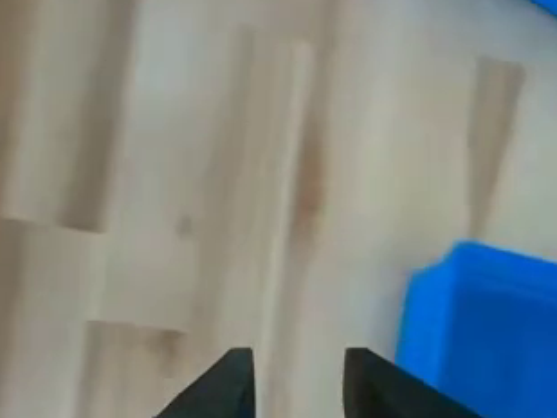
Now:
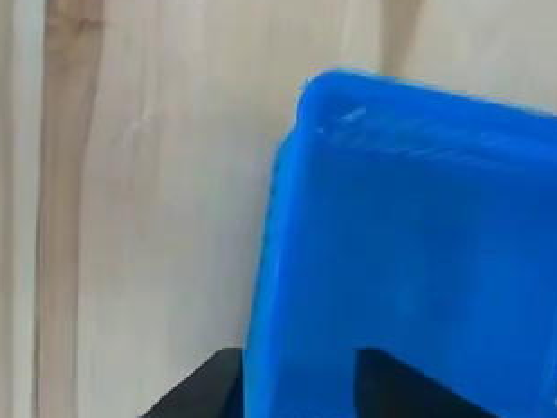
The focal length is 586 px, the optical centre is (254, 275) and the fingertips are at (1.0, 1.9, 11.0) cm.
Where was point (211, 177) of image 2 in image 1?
[372, 296]
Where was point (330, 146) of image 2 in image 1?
[460, 287]
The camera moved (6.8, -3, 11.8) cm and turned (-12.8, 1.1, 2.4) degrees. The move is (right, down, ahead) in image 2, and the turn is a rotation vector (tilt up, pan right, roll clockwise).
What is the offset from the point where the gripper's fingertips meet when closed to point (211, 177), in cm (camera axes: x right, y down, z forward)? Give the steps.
Same point in image 1: (372, 296)
Lens distortion: small
Without the rotation = (372, 296) rotated by (12.8, -1.1, -2.4) degrees = (360, 159)
Disparity in x = 360 - 211 = 149 px
Pixels from centre = 360 - 254 = 106 px
Depth = (focal length * move right - pixels from centre * move ahead) / disparity = (586 * 6.8 - 106 * 11.8) / 149 = (3984.8 - 1250.8) / 149 = 2734 / 149 = 18.3 cm
Right of the camera = (x - centre x) * depth / focal length = (211 - 254) * 18.3 / 586 = -1.3 cm
Down from the camera = (y - centre y) * depth / focal length = (177 - 275) * 18.3 / 586 = -3.1 cm
Offset = (right, down, depth) - fingertips = (-1.3, -3.1, 18.3) - (1.0, 1.9, 11.0) = (-2.3, -5.0, 7.3) cm
Between the fingers? no
